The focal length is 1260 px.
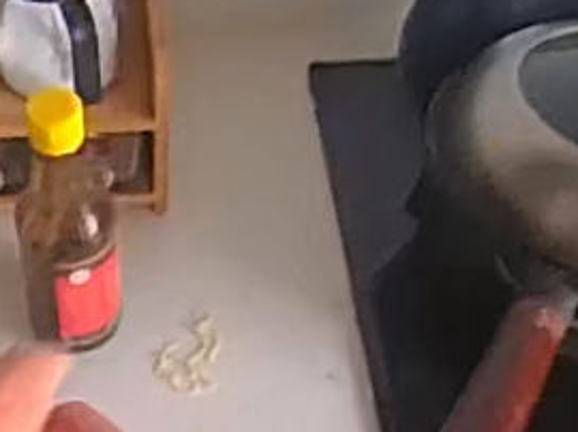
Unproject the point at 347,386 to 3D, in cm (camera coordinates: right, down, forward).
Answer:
(3.6, 10.5, 77.6)

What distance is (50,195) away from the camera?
0.691m

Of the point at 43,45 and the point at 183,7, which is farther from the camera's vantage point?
the point at 183,7

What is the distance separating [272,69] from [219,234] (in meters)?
0.129

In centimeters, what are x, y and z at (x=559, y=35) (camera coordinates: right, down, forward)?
(15.9, -10.6, 75.1)

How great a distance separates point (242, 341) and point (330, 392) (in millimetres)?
69

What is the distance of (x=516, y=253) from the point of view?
0.666 metres

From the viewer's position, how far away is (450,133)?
2.470 feet

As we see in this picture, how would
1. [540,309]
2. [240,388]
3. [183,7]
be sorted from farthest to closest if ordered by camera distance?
[183,7]
[240,388]
[540,309]

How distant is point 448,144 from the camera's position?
756 mm

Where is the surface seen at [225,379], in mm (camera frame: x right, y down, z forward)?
(-40, 103, 787)

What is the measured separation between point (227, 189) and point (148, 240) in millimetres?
68

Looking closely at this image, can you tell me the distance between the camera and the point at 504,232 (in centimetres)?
66.9

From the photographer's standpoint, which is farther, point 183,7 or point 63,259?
point 183,7

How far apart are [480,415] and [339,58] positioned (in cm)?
43.9

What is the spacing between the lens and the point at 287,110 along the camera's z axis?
905mm

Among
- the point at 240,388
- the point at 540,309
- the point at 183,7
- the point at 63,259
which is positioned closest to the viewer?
the point at 540,309

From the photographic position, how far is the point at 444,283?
31.02 inches

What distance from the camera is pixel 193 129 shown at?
2.897 feet

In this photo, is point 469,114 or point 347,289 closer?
point 469,114

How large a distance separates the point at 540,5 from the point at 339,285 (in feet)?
0.720

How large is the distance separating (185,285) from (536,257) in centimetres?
26.1

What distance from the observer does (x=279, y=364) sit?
0.793 meters
